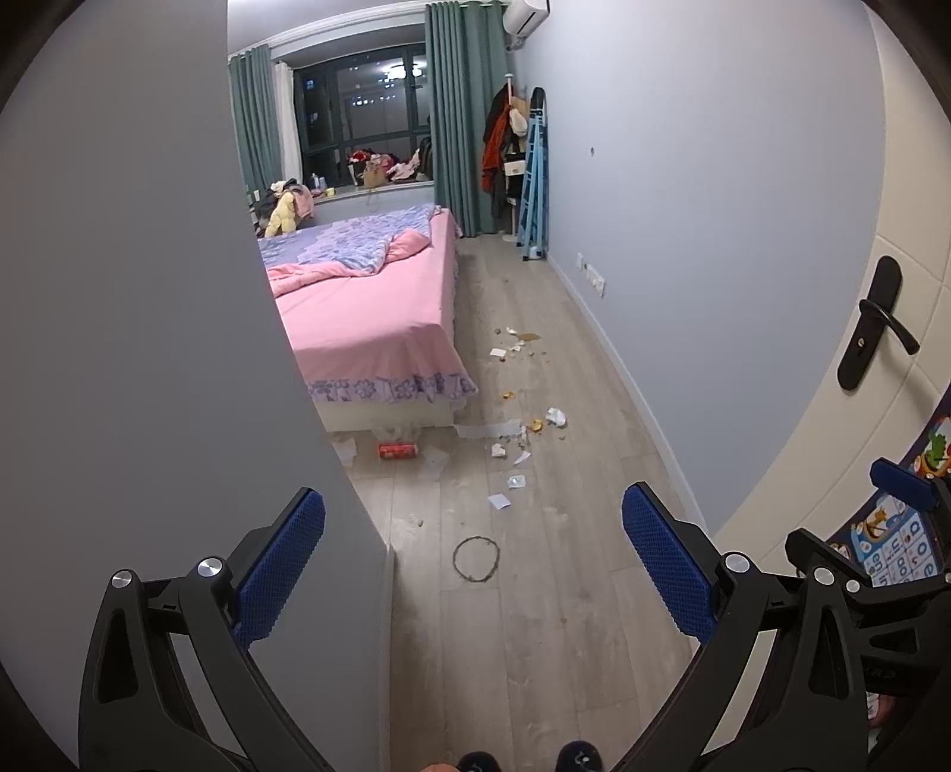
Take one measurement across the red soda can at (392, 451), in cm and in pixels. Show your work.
Physical span: about 14.7 cm
Edges: (378, 451), (418, 451)
Apparent span = 418 - 378 = 40 px
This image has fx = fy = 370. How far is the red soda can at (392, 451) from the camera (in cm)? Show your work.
Depth = focal length * physical span / apparent span = 370 * 14.7 / 40 = 136.0 cm
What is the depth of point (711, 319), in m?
0.870
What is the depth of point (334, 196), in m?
3.142
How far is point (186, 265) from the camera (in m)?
0.276
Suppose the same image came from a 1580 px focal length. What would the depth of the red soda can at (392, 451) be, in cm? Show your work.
Depth = focal length * physical span / apparent span = 1580 * 14.7 / 40 = 580.6 cm
